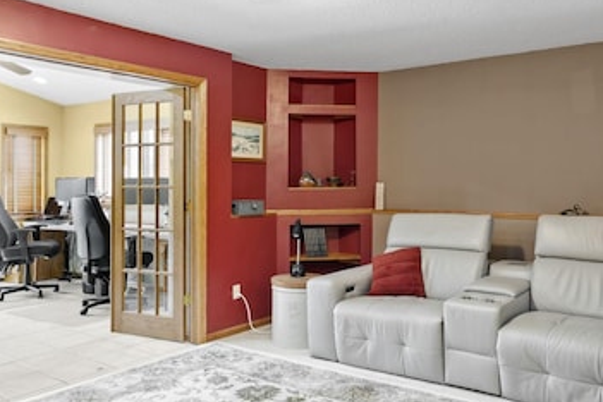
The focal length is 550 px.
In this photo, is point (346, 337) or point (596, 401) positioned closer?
point (596, 401)

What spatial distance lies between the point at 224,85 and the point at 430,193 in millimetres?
1968

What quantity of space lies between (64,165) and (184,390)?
629 centimetres

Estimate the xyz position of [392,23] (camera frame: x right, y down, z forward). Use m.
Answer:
(0.61, -1.17, 3.72)

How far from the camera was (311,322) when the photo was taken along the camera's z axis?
3.84 m

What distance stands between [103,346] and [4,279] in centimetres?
383

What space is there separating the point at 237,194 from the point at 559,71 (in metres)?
2.80

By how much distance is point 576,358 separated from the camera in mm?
2680

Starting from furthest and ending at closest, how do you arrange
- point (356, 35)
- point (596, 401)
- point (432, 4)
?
point (356, 35) → point (432, 4) → point (596, 401)

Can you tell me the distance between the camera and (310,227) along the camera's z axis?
5168 millimetres

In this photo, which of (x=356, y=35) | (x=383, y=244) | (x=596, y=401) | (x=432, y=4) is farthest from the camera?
(x=383, y=244)

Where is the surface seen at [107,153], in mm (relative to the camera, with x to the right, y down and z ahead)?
(-2739, -646, 8152)

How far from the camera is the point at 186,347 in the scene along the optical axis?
417cm

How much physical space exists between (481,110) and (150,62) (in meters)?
2.62

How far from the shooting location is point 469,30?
3.82m

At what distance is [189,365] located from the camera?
12.2ft

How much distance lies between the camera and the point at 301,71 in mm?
5166

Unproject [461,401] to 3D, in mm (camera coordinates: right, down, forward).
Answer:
(908, 1136, 2980)

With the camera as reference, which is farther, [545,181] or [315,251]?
[315,251]

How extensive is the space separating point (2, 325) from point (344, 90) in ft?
12.5

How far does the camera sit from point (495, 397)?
9.91 ft

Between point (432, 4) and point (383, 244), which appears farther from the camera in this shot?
point (383, 244)

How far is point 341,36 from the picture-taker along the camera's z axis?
4061mm
